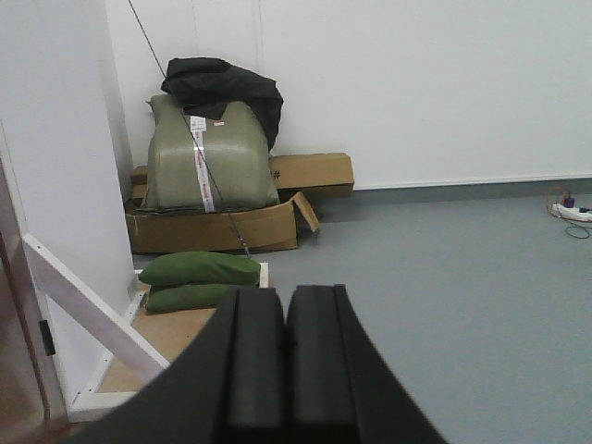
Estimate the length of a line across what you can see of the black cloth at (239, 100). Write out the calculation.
Real size ≈ 60.6 cm
Edges: (167, 70), (280, 118)
Size in pixels = √((280 - 167)² + (118 - 70)²) = 123 px
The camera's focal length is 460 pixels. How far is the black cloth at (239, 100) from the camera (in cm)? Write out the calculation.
Depth = focal length · real size / size in pixels = 460 · 60.6 / 123 = 226.6 cm
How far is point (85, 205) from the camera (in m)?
1.413
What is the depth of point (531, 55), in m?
2.480
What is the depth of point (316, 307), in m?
0.105
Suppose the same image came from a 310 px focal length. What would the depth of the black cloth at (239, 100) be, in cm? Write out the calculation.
Depth = focal length · real size / size in pixels = 310 · 60.6 / 123 = 152.7 cm
